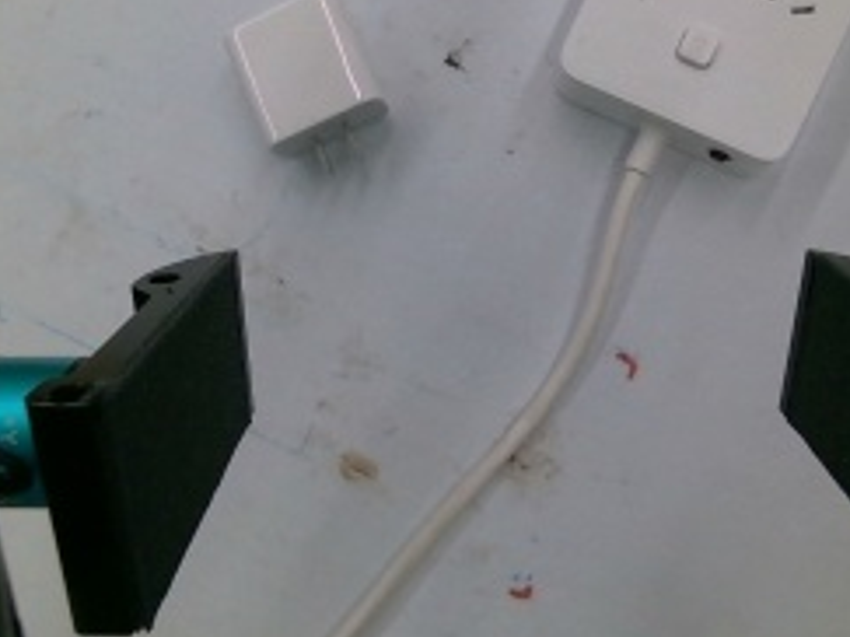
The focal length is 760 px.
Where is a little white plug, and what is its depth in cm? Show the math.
Pixel: (306, 68)
Edge pixels: (273, 9), (338, 140)
Size in the image = √((338 − 273)² + (140 − 9)²) = 146 px
True size ≈ 5.3 cm
Distance = focal length × true size / size in the image = 760 × 5.3 / 146 = 27.6 cm
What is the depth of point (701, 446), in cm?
28.7
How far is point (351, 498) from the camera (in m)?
0.30
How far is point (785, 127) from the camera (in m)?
0.26
